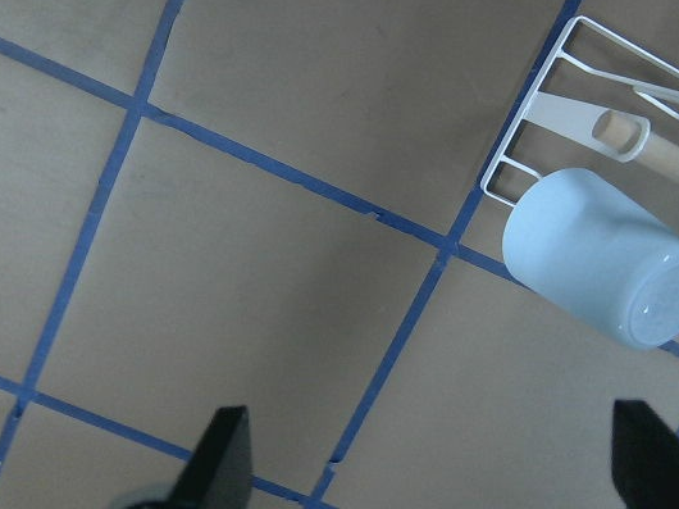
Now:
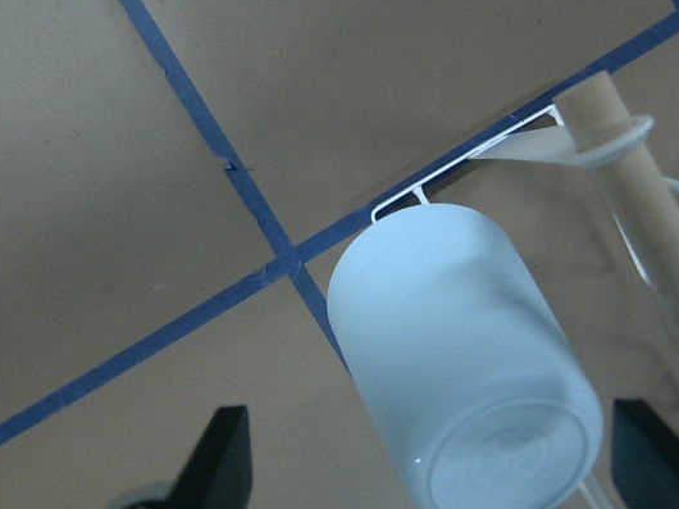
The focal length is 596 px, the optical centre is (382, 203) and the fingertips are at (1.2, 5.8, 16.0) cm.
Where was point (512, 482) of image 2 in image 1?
[672, 312]
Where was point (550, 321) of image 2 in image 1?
[648, 220]
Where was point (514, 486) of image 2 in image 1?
[674, 313]
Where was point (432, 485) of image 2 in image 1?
[633, 335]
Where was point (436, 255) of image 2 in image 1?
[563, 218]
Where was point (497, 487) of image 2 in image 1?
[666, 318]
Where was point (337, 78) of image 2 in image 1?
[408, 120]
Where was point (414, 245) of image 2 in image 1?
[546, 219]
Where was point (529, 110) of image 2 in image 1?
[541, 61]
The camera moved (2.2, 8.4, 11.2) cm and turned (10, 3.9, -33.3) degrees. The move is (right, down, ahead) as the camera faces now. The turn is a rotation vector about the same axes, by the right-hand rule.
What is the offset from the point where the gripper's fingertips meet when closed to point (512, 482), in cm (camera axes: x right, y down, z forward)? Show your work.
Match in image 1: (672, 312)
Lens distortion: small
With the camera's turn undone = (672, 312) rotated by (-10, -3.9, 33.3) degrees = (503, 554)
Parallax in y = 554 - 482 = 72 px
Pixels from centre = 554 - 203 = 351 px
Depth = (focal length * move down - pixels from centre * move ahead) / parallax = (596 * 8.4 - 351 * 11.2) / 72 = (5006.4 - 3931.2) / 72 = 1075.2 / 72 = 14.9 cm
Right of the camera = (x - centre x) * depth / focal length = (512 - 382) * 14.9 / 596 = 3.2 cm
Down from the camera = (y - centre y) * depth / focal length = (482 - 203) * 14.9 / 596 = 7.0 cm
Offset = (right, down, depth) - fingertips = (3.2, 7.0, 14.9) - (1.2, 5.8, 16.0) = (2.0, 1.2, -1.1) cm
Between the fingers? maybe
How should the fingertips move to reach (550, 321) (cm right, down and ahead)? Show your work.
Match in image 1: (648, 220)
Lens distortion: small
With the camera's turn undone = (648, 220) rotated by (-10, -3.9, 33.3) degrees = (530, 454)
Parallax in y = 454 - 321 = 133 px
Pixels from centre = 454 - 203 = 251 px
Depth = (focal length * move down - pixels from centre * move ahead) / parallax = (596 * 8.4 - 251 * 11.2) / 133 = (5006.4 - 2811.2) / 133 = 2195.2 / 133 = 16.5 cm
Right of the camera = (x - centre x) * depth / focal length = (550 - 382) * 16.5 / 596 = 4.7 cm
Down from the camera = (y - centre y) * depth / focal length = (321 - 203) * 16.5 / 596 = 3.3 cm
Offset = (right, down, depth) - fingertips = (4.7, 3.3, 16.5) - (1.2, 5.8, 16.0) = (3.5, -2.5, 0.5) cm
Between the fingers? no
